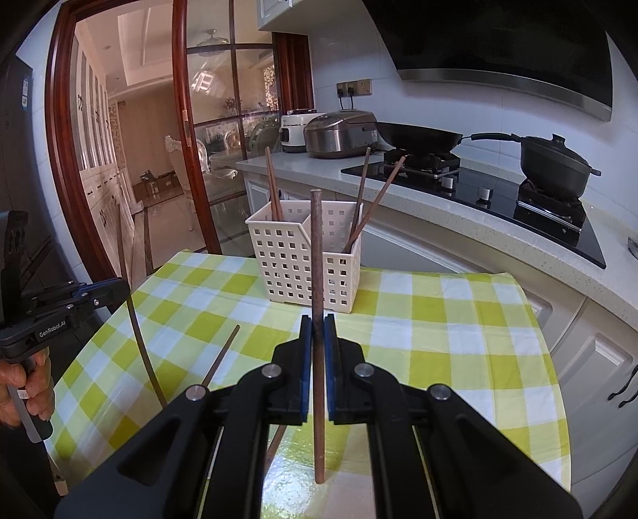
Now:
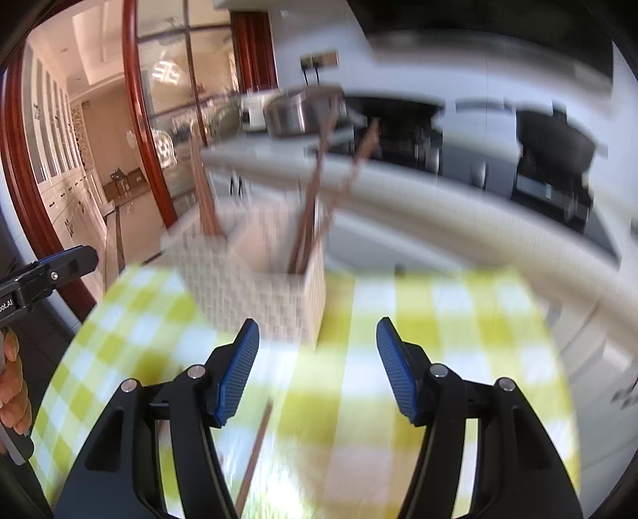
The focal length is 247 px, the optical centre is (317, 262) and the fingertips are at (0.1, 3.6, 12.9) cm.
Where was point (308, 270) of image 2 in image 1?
[352, 253]
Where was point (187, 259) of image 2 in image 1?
[260, 238]
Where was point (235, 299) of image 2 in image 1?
[296, 268]
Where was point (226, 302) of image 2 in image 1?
[288, 274]
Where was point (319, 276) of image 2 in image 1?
[357, 260]
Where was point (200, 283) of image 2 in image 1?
[267, 259]
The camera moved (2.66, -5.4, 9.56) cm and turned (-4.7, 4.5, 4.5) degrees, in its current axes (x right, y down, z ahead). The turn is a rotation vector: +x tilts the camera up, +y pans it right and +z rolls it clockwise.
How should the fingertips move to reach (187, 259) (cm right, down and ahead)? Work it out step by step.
In image 1: (260, 238)
Lens distortion: too large to triangulate
Estimated depth ≈ 21.0 cm
Right of the camera ≈ -12.4 cm
Down from the camera ≈ -0.3 cm
From the fingertips = (right, down, depth) − fingertips = (-12.4, -0.3, 21.0) − (0.1, 3.6, 12.9) = (-12.5, -3.9, 8.1) cm
Between the fingers? no
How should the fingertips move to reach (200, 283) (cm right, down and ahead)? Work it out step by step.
In image 1: (267, 259)
Lens distortion: too large to triangulate
Estimated depth ≈ 23.1 cm
Right of the camera ≈ -12.0 cm
Down from the camera ≈ 2.1 cm
From the fingertips = (right, down, depth) − fingertips = (-12.0, 2.1, 23.1) − (0.1, 3.6, 12.9) = (-12.1, -1.5, 10.2) cm
Between the fingers? no
